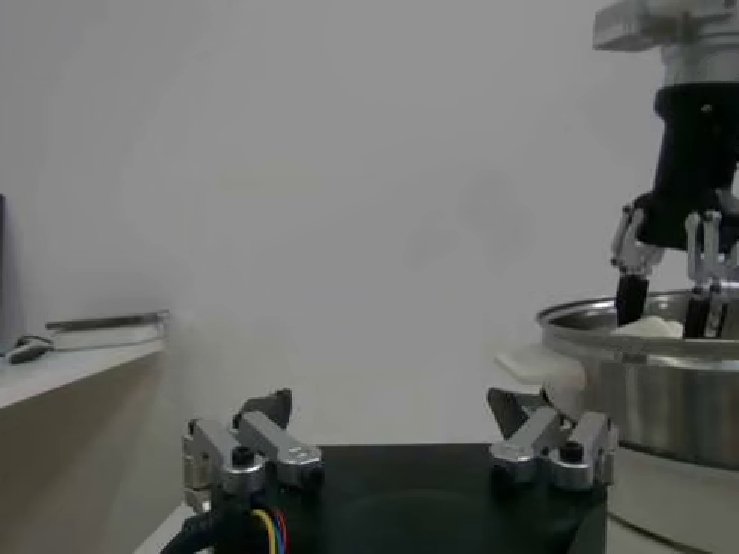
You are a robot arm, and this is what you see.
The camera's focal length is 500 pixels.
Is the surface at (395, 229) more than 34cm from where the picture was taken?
yep
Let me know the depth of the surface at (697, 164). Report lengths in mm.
362mm
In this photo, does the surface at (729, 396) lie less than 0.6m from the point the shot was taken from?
yep
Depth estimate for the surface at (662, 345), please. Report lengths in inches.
11.0in
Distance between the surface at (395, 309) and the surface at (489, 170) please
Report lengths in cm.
22.6cm
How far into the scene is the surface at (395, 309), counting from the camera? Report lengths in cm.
68.3cm
